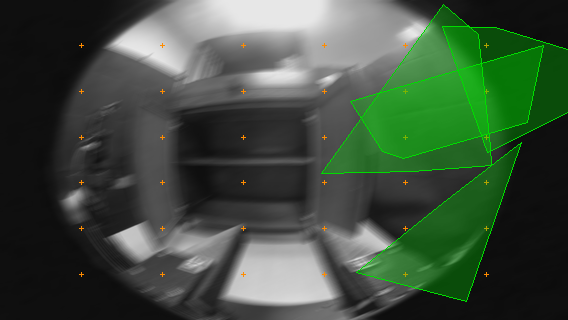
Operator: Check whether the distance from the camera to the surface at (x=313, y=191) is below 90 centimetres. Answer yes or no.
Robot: Yes
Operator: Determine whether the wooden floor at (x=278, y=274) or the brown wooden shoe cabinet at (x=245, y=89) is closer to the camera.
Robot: The wooden floor
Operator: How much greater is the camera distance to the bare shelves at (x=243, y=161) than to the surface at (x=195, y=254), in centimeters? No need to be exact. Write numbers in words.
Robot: Forty-two centimetres
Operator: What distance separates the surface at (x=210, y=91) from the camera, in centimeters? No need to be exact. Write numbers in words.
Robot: Forty-seven centimetres
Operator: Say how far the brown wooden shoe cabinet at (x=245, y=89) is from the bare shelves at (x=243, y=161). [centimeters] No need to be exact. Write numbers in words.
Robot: Twenty-nine centimetres
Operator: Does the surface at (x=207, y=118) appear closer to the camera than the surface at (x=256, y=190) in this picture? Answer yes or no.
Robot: Yes
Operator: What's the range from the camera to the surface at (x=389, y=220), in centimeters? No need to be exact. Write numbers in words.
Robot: Sixty-six centimetres
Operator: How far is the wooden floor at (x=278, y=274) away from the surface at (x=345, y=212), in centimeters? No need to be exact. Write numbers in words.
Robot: Thirty-three centimetres
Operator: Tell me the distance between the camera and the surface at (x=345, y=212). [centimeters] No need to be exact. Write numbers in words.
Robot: Twenty-seven centimetres
